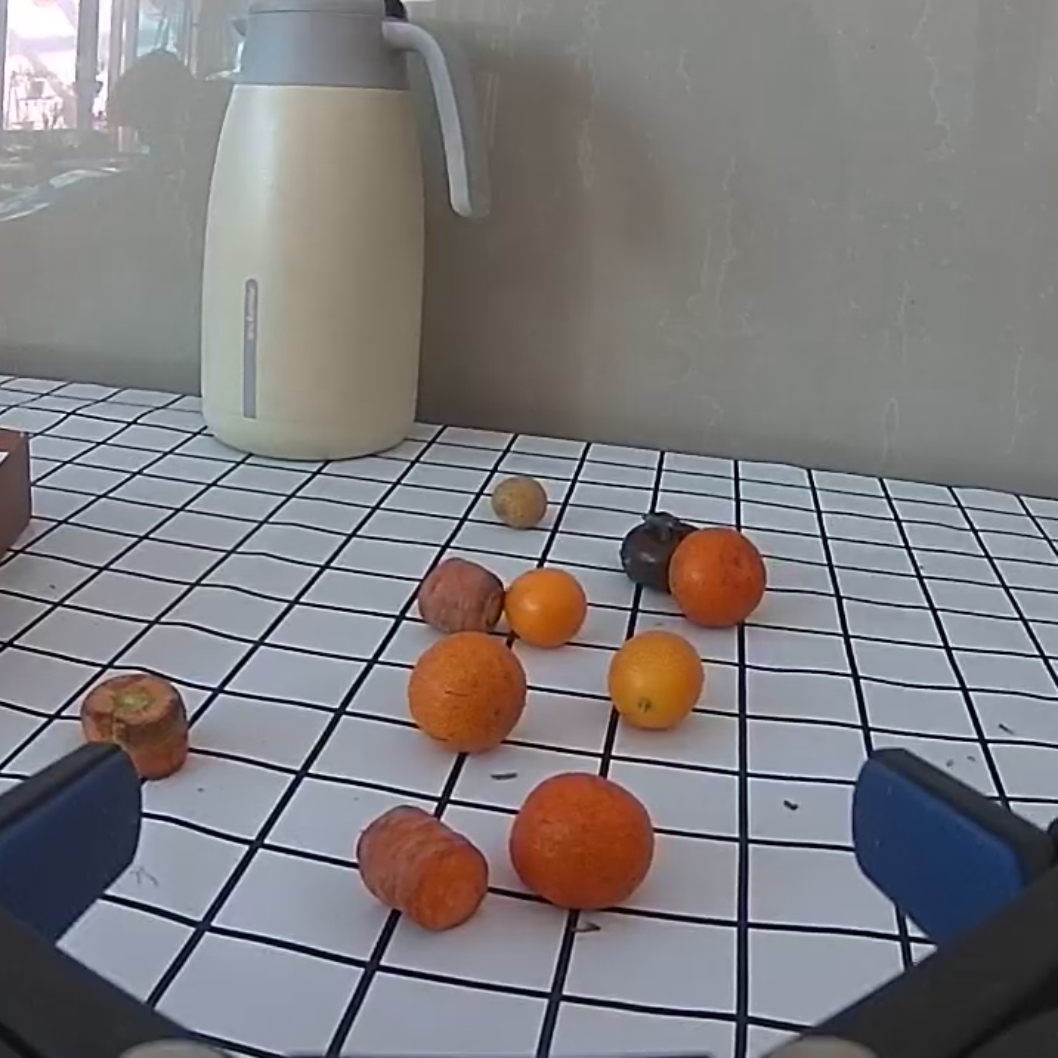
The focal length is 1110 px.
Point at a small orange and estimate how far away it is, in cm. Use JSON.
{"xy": [655, 676], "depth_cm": 38.5}
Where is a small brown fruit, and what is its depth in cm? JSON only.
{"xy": [138, 708], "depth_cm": 34.2}
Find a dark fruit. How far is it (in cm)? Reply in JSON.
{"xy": [646, 548], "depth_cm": 50.7}
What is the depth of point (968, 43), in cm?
63.0
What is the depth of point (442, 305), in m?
0.75
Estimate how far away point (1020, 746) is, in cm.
38.8
